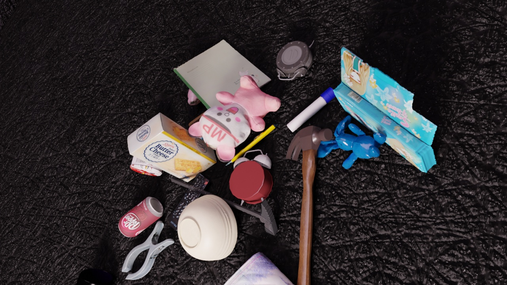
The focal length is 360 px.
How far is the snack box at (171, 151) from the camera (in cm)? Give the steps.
Edges: (137, 128), (203, 171)
Real span ≈ 19.2 cm
Apparent span = √((203 - 137)² + (171 - 128)²) = 79 px
Distance from the camera = focal length · real span / apparent span = 360 · 19.2 / 79 = 87.5 cm
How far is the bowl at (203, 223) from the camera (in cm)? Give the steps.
Edges: (207, 194), (207, 261)
Real span ≈ 14.9 cm
Apparent span = 261 - 194 = 67 px
Distance from the camera = focal length · real span / apparent span = 360 · 14.9 / 67 = 80.1 cm
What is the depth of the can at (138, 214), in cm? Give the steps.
Edges: (121, 232), (160, 202)
Real span ≈ 13.1 cm
Apparent span = √((160 - 121)² + (232 - 202)²) = 49 px
Distance from the camera = focal length · real span / apparent span = 360 · 13.1 / 49 = 96.2 cm
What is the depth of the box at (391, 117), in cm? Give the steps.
Edges: (342, 47), (427, 172)
Real span ≈ 27.9 cm
Apparent span = √((427 - 342)² + (172 - 47)²) = 151 px
Distance from the camera = focal length · real span / apparent span = 360 · 27.9 / 151 = 66.5 cm
